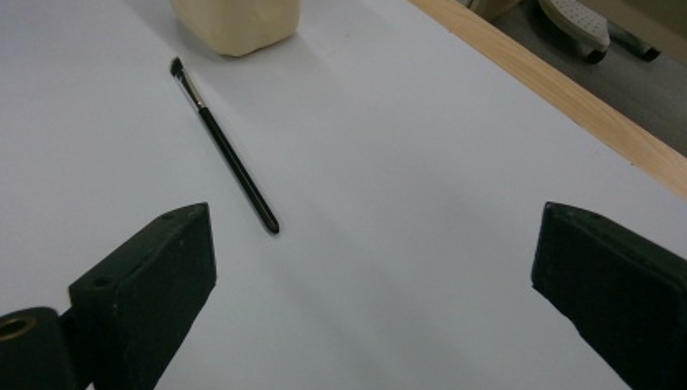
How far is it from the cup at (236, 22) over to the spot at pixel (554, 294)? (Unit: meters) Approx. 0.249 m.
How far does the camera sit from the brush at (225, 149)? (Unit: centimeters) Approx. 22.6 cm.
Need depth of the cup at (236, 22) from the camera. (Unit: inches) Approx. 9.7 in.
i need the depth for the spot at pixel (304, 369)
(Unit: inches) Approx. 6.8 in.
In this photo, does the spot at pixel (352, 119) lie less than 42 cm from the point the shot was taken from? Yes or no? Yes.
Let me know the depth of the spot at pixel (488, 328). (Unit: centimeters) Approx. 20.2 cm.
